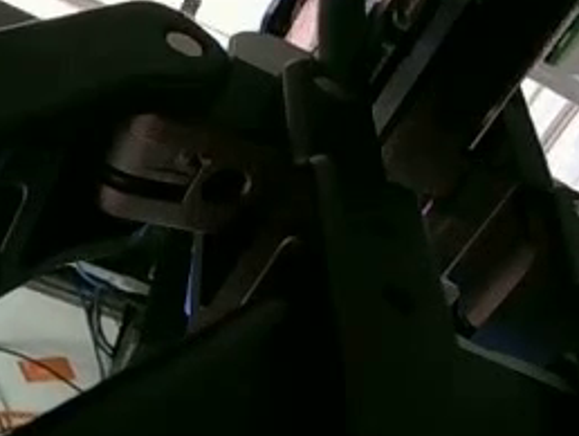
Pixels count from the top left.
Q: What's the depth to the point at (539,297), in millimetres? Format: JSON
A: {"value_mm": 116}
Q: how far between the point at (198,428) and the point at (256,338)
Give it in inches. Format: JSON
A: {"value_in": 0.5}
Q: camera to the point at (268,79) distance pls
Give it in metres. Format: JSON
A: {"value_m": 0.121}
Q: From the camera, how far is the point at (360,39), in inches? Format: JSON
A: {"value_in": 5.2}
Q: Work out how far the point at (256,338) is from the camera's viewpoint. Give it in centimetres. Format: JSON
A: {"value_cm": 8.5}
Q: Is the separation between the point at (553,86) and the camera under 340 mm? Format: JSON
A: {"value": false}
